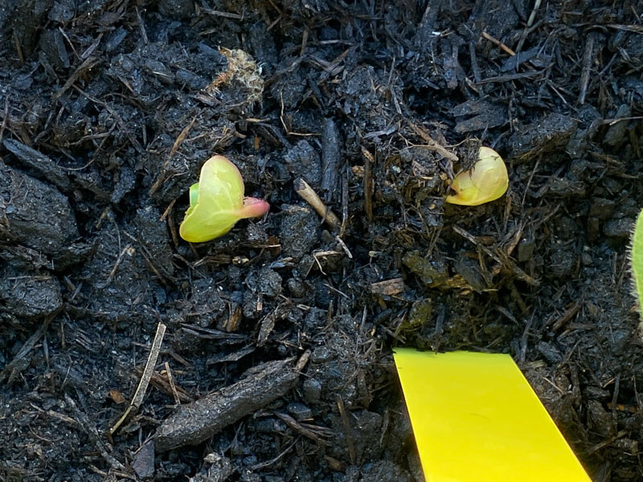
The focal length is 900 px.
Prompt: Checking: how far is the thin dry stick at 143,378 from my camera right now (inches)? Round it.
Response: About 6in.

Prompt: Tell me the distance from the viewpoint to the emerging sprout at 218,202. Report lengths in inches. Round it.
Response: About 6in.

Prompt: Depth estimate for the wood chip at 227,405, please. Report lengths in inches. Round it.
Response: About 6in.

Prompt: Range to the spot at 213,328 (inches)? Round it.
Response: About 6in.

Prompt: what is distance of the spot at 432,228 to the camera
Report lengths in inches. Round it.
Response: About 6in.

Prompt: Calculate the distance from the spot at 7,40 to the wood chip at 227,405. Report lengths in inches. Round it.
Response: About 3in.

